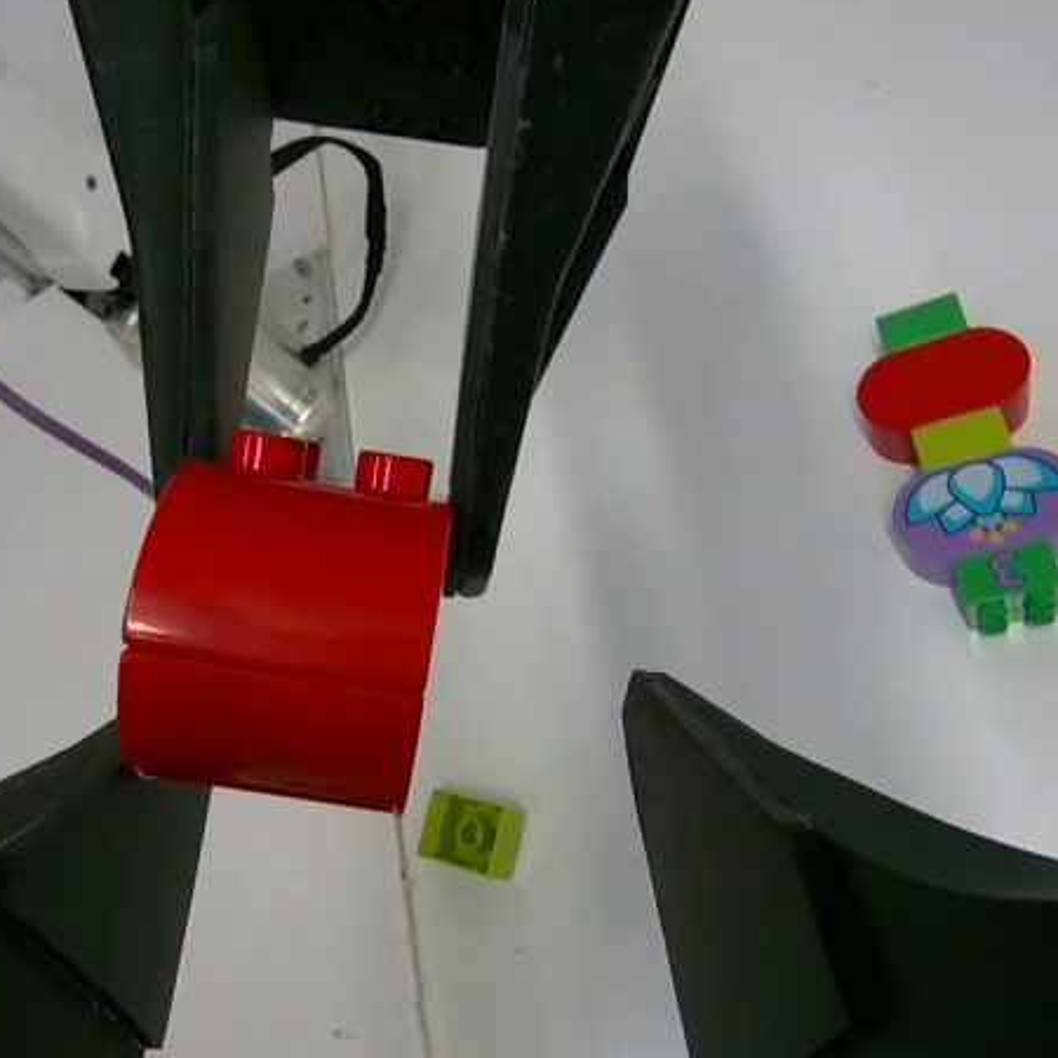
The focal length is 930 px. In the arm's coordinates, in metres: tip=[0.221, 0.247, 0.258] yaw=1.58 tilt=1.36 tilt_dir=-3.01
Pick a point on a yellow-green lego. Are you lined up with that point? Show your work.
Yellow-green lego: at (471, 833)
Where the gripper would land if it went straight down: (420, 695)
Gap right in the image: about -0.124 m (measured in the arm's xy plane; from this camera angle, the point appears right of the landing spot)
Gap up in the image: about 0.033 m (measured in the arm's xy plane; from this camera angle, the point appears below the landing spot)
Image right, in the arm's axes = (cos(yaw), sin(yaw)) = (cos(1.58), sin(1.58)) = (-0.009, 1.000)
Image up, in the arm's axes = (-sin(yaw), cos(yaw)) = (-1.000, -0.009)
Move = gap right * image right + gap up * image up = -0.124 * (-0.009, 1.000) + 0.033 * (-1.000, -0.009) = (-0.032, -0.124) m
New position = tip + move = (0.221, 0.247) + (-0.032, -0.124) = (0.189, 0.123) m
Distance to move = sqrt((-0.032)^2 + (-0.124)^2) = 0.128 m
Lined up (within 0.02 m)? 0.128 >= 0.02, so no
